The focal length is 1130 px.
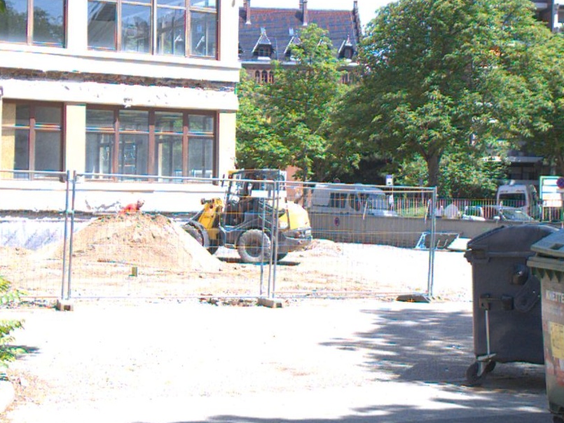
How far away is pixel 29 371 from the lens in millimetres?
10357

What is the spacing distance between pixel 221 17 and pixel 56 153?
7.52 m

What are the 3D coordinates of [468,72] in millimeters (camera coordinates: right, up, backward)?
(8436, 6019, -51936)

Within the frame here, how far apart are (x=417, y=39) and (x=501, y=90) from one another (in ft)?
16.1

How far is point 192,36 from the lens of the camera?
142 feet

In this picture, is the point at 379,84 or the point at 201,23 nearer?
the point at 201,23

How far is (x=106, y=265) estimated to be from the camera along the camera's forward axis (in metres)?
27.3

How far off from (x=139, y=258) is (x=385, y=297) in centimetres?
868

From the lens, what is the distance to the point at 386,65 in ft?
163

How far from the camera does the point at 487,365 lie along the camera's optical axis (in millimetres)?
10675

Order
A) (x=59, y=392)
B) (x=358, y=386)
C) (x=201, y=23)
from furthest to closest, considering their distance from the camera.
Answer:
(x=201, y=23)
(x=358, y=386)
(x=59, y=392)

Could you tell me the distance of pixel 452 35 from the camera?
52863 millimetres

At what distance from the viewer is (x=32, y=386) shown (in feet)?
30.8

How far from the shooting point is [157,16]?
4534cm

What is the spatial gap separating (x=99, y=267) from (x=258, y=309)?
9.40 meters

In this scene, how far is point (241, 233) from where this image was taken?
30.8 metres

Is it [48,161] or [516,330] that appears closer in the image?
[516,330]

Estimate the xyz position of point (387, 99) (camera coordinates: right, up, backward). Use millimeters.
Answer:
(4511, 4624, -49125)

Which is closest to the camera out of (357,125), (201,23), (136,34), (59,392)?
(59,392)

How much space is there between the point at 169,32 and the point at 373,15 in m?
12.3

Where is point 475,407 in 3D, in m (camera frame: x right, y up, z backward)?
(1.57, -1.52, -9.36)

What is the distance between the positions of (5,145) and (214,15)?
8.99 metres

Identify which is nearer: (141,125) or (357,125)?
(141,125)
